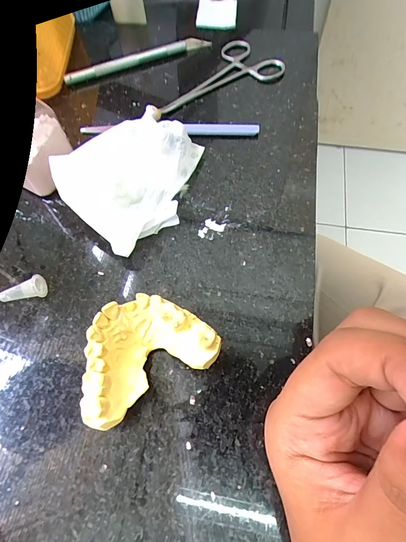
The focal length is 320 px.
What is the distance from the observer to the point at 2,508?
14.8cm

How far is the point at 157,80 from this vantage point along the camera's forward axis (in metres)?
0.290

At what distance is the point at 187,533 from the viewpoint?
0.142 meters

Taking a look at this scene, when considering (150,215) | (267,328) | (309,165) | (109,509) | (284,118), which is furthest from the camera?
(284,118)

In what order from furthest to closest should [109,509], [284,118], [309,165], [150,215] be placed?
[284,118] > [309,165] > [150,215] > [109,509]

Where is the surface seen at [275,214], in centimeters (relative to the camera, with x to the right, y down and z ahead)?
(4.9, -3.8, 21.8)

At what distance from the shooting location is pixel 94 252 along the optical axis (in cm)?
20.9

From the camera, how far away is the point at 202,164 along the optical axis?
0.240m

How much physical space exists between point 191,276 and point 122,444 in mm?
97

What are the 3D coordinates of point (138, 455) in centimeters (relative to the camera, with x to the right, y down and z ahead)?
(-3.1, 8.9, 15.7)

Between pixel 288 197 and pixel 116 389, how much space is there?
16.2cm

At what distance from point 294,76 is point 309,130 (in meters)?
0.067

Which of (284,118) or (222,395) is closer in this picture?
(222,395)

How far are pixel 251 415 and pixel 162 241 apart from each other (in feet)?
0.378

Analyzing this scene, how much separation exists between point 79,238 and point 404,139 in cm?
141.0

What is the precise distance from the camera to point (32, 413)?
16.7 cm

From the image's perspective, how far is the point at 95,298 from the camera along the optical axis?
19.4cm

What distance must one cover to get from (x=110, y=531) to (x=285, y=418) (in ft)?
0.323

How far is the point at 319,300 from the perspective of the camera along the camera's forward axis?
0.479 meters

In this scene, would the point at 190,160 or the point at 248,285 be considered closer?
the point at 248,285

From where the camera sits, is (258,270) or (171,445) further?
(258,270)

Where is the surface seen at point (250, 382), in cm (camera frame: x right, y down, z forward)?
(2.5, 5.9, 17.0)

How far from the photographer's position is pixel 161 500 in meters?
0.148
